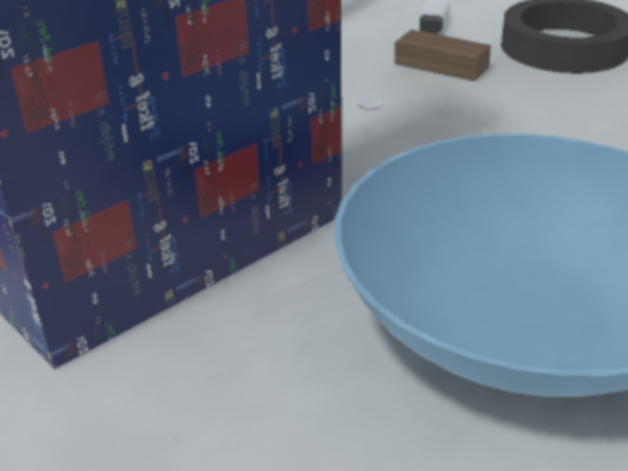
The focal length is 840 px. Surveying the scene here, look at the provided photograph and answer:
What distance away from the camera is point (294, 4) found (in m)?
0.40

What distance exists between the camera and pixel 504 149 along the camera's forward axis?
464 mm

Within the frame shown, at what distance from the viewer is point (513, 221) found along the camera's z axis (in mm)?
461

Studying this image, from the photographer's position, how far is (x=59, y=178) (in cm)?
35.3

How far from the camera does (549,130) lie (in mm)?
575

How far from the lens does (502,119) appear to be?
589 millimetres

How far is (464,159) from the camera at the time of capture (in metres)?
0.46

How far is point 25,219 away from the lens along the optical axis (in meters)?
0.35
